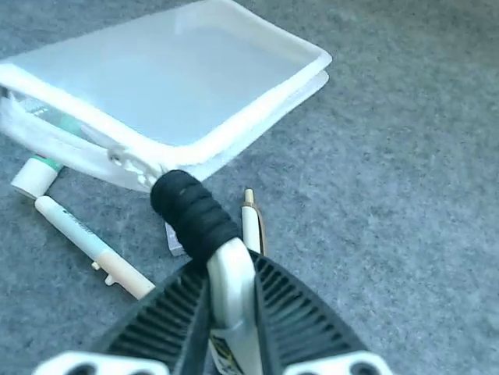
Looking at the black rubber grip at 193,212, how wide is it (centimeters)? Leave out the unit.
1.6
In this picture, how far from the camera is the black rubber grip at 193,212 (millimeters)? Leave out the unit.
109
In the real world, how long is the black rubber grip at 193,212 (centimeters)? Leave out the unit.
2.9
